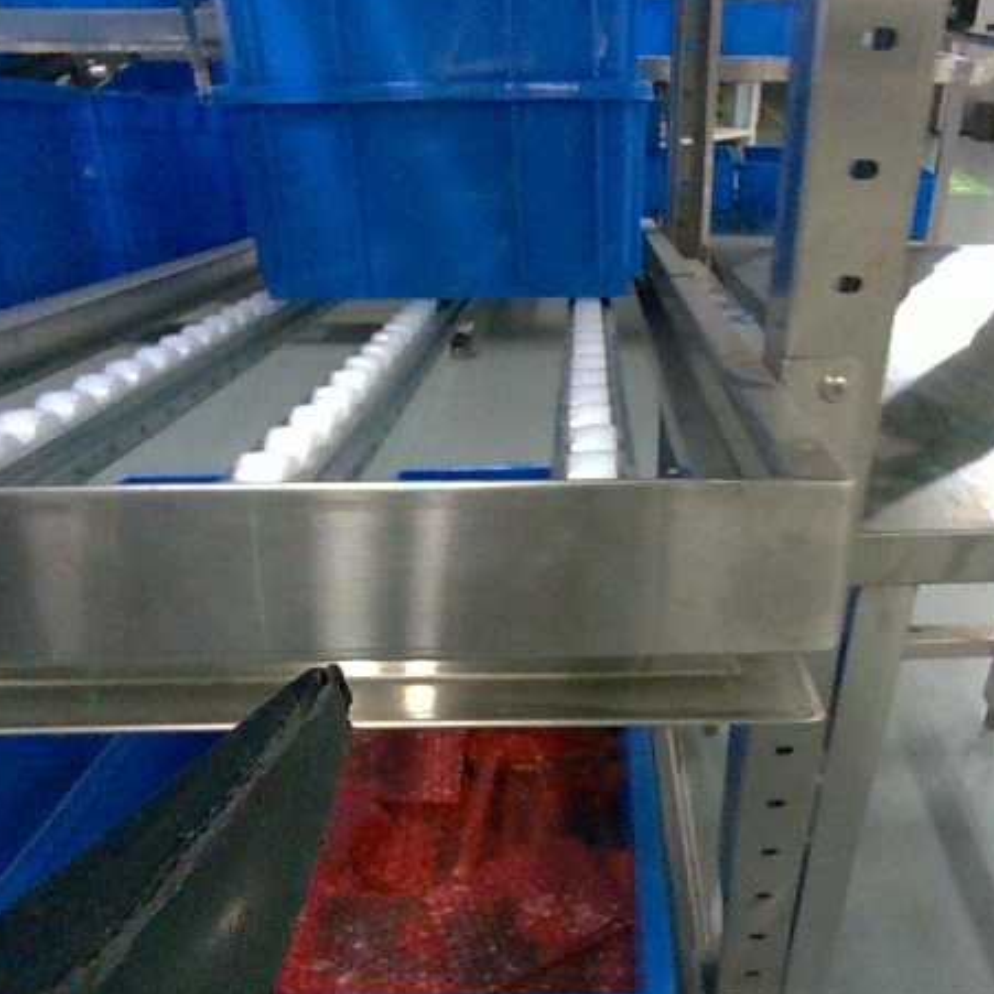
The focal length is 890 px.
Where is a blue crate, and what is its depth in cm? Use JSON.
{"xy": [318, 16], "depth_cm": 67.5}
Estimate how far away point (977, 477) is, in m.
0.567
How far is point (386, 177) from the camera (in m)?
0.712
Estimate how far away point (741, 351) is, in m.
0.461
